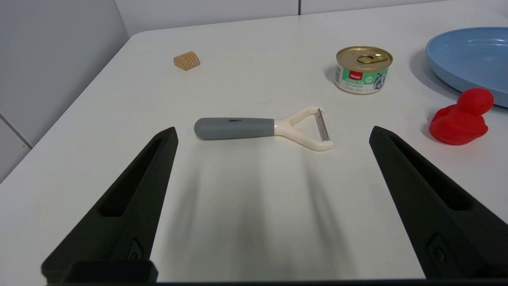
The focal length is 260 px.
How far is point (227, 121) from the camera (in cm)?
27.1
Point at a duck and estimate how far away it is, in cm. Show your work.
Pixel: (460, 119)
Edges: (454, 104), (478, 137)
Apparent size = √((478 − 454)² + (137 − 104)²) = 41 px
True size ≈ 3.6 cm
Depth = focal length × true size / apparent size = 260 × 3.6 / 41 = 22.8 cm
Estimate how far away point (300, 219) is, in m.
0.20
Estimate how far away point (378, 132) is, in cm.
11.3
